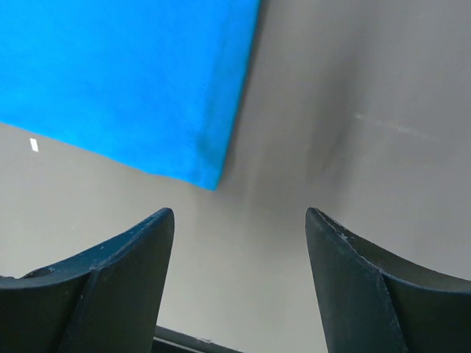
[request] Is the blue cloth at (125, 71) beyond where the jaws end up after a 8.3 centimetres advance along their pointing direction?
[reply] No
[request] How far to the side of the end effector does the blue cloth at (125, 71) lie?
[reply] Left by 5.5 centimetres
